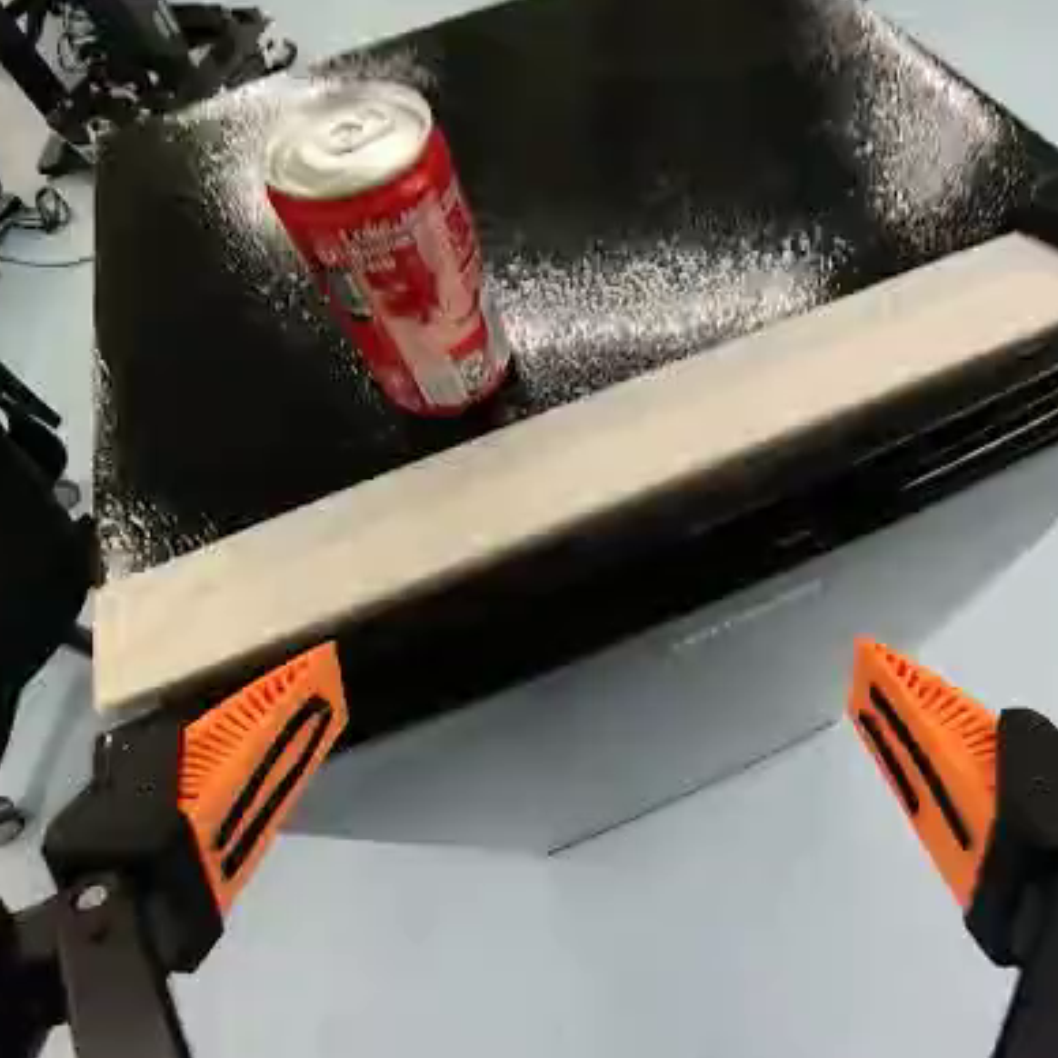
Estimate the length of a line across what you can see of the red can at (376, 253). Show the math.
Real size ≈ 5.7 cm
Endpoints: (317, 287), (467, 204)
Size in pixels = sqrt((467 - 317)^2 + (287 - 204)^2) = 171 px
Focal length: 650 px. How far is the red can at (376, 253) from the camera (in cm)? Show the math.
Distance from the camera = focal length * real size / size in pixels = 650 * 5.7 / 171 = 21.7 cm
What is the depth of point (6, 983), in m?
0.101
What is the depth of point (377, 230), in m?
0.194
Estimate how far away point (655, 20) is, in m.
0.408
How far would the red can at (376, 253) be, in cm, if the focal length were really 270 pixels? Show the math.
Distance from the camera = focal length * real size / size in pixels = 270 * 5.7 / 171 = 9.0 cm
